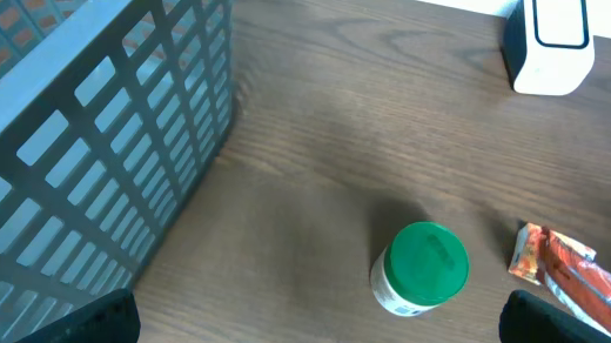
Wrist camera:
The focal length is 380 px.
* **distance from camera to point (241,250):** 390 millimetres
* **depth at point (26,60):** 156 millimetres
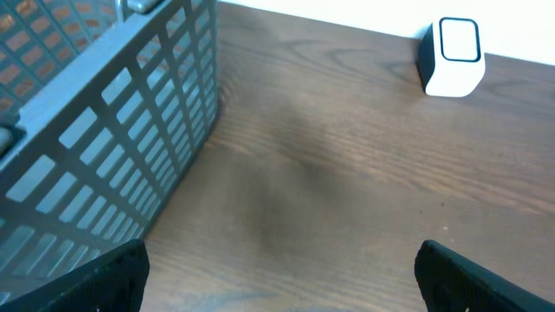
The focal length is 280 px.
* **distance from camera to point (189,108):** 304 millimetres
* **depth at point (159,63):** 216 millimetres
